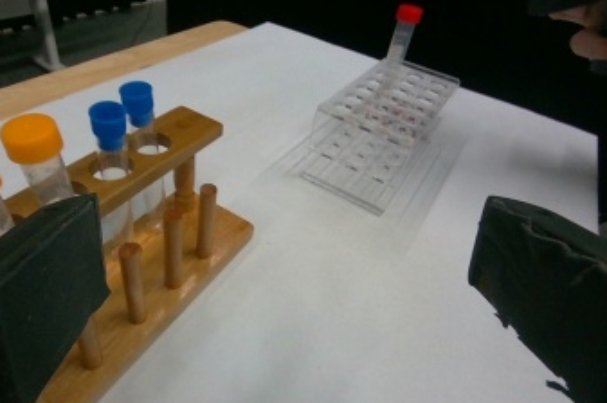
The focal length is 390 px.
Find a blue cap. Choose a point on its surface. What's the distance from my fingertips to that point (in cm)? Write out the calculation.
Where the fingertips would meet: at (283, 222), depth ≈ 11.4 cm
Blue cap: at (105, 110), depth ≈ 17.6 cm
Ahead = object depth - fingertip depth = 17.6 - 11.4 = 6.2 cm
Right of the fingertips ≈ -7.5 cm
Down from the fingertips ≈ -4.6 cm
Total distance = √(ahead² + right² + down²) = √(6.2² + (-7.5)² + (-4.6)²) = 10.8 cm
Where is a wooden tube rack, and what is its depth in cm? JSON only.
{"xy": [188, 130], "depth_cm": 23.7}
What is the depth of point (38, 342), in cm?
6.7
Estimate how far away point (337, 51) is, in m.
0.605
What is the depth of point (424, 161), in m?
0.399
